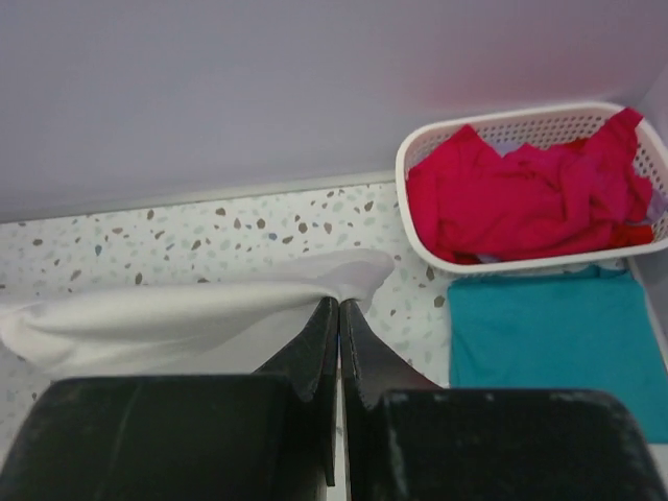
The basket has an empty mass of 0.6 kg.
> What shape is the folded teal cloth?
The folded teal cloth is roughly rectangular.
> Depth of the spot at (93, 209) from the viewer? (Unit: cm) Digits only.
72.6
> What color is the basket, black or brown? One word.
White
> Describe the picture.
A dark gripper holds a white cloth over a speckled surface, next to a basket of red fabric and a folded teal cloth.
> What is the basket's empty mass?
The basket's empty mass is 0.6 kg.
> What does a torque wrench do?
A torque wrench tightens a fastener to a set torque.
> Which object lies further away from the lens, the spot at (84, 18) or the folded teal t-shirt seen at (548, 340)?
folded teal t-shirt seen at (548, 340)
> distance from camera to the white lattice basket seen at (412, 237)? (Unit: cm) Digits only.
53.0
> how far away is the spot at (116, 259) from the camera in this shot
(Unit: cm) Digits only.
67.6
